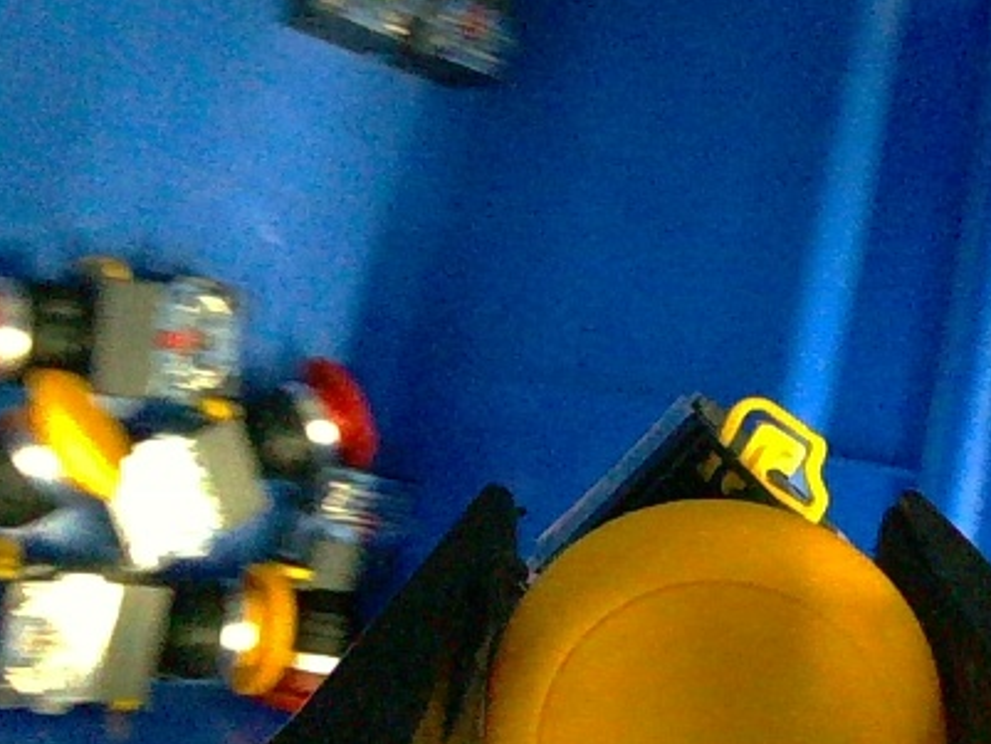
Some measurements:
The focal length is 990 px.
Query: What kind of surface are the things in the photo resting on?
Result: They are in what looks like a smooth blue bin or tray.
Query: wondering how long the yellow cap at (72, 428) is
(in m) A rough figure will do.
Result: 0.03
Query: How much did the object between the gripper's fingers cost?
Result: Can't tell from the photo.
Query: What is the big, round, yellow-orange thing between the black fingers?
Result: It looks like a push button's round cap.
